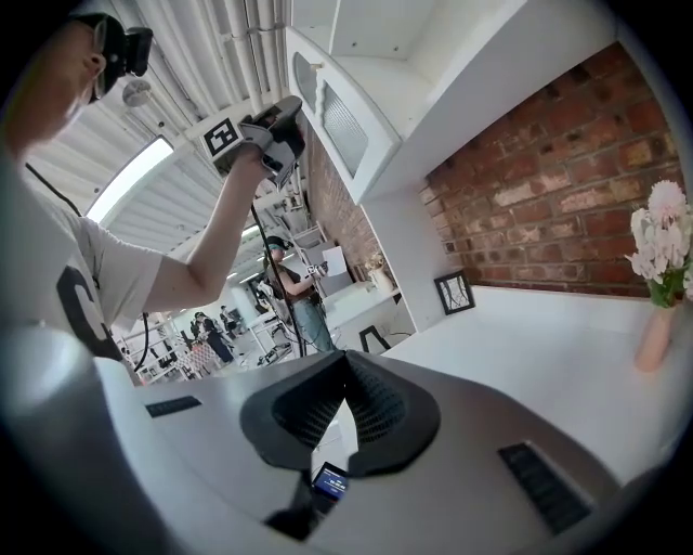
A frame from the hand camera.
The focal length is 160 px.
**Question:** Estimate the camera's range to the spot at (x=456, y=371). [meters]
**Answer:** 0.332

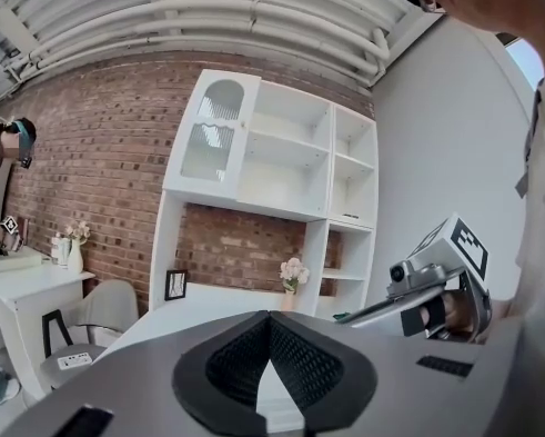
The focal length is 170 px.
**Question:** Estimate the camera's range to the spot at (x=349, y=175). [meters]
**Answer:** 0.955

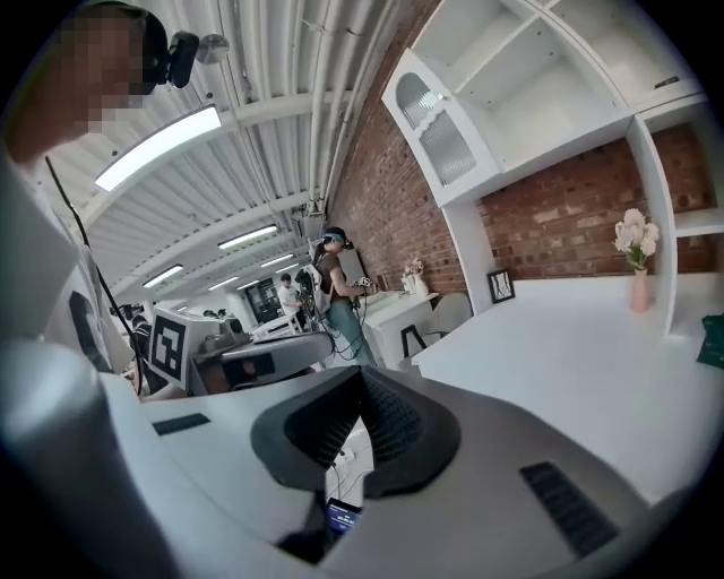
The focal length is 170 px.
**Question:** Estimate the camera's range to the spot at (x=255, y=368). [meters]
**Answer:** 0.129

